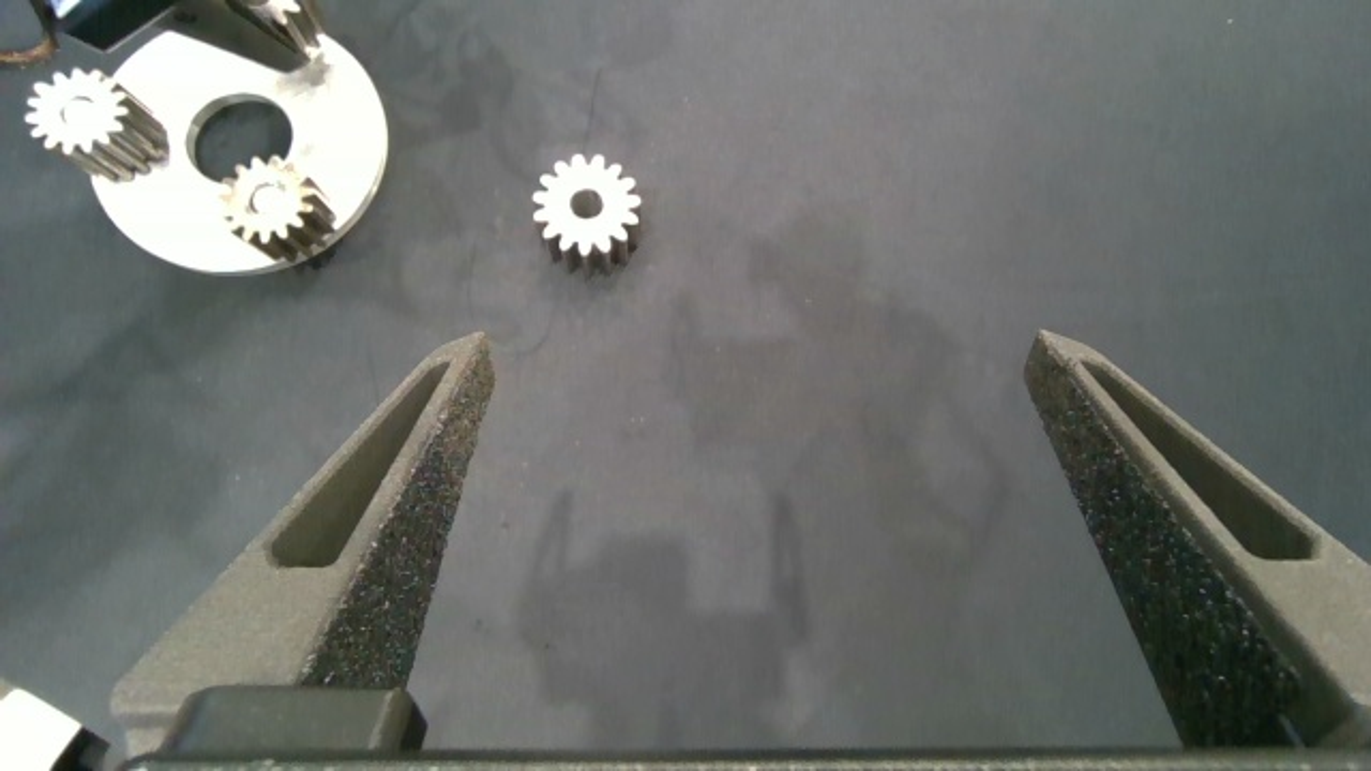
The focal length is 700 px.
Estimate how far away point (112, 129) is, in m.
0.31
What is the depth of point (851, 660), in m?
0.32
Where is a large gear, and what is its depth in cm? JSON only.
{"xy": [588, 202], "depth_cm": 34.1}
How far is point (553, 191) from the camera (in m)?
0.33
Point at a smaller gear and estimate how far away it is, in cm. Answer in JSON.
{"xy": [279, 215], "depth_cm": 30.9}
